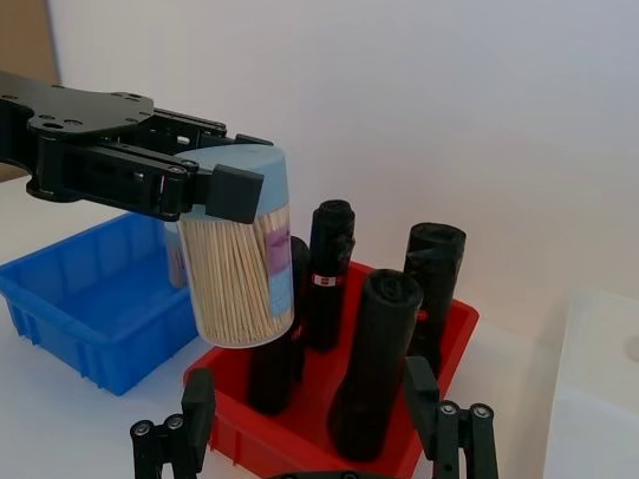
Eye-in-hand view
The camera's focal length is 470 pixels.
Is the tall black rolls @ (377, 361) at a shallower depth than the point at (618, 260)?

Yes.

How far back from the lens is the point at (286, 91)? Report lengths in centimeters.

58.9 cm.

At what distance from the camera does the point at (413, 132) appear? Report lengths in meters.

0.527 m.

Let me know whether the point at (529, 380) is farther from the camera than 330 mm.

Yes.

